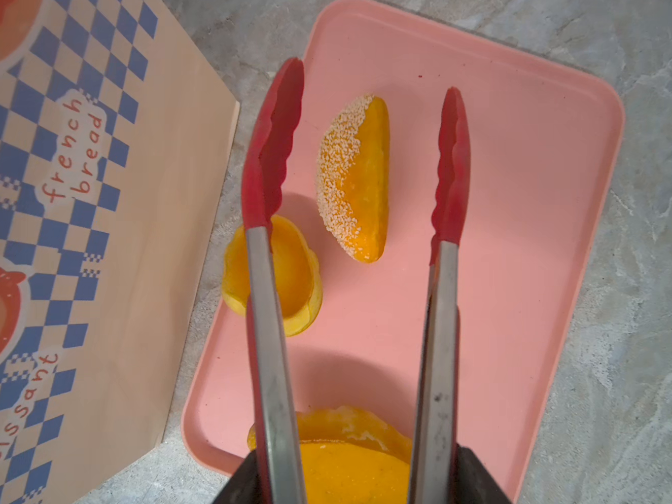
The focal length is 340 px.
Prompt: From the viewpoint of this shot, is the round cup-shaped bun located at (296, 272) under 11 centimetres away?
Response: Nope.

Prompt: Which is nearer to us in this shot, the pink tray located at (521, 208) or the flat oval bread located at (348, 472)?
Response: The flat oval bread.

Prompt: I want to know how far pixel (99, 304) is from the camera. Use centimeters.
Response: 19.4 centimetres.

Prompt: Not the pixel distance, the real one: how far is the pink tray located at (521, 208) from the sesame bun located at (358, 177), in centimeters?
Response: 14.7 centimetres.

Prompt: Depth estimate for the sesame bun located at (358, 177), please. Use centimeters.
Response: 23.1 centimetres.

